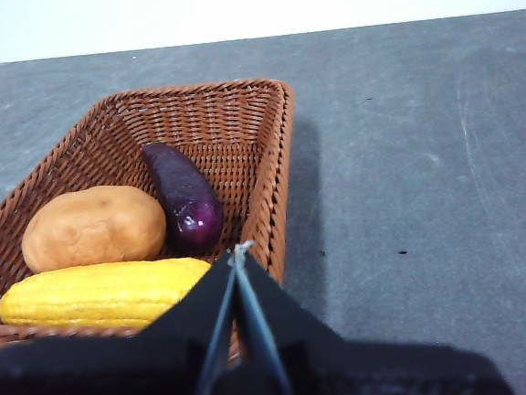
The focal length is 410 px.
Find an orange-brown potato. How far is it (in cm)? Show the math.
Location: (93, 227)
Edge pixels: (23, 234), (165, 217)
Size in the image = √((165 − 23)² + (234 − 217)²) = 143 px
Real size ≈ 8.8 cm
Depth = focal length × real size ÷ size in the image = 410 × 8.8 ÷ 143 = 25.2 cm
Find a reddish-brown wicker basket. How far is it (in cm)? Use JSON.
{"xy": [274, 173], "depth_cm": 27.1}
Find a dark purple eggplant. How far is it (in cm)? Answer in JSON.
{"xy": [184, 196], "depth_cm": 27.9}
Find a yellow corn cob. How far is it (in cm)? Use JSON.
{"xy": [102, 293], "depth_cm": 21.9}
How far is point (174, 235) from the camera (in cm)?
26.9
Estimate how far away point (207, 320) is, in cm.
8.5
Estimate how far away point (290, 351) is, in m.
0.065
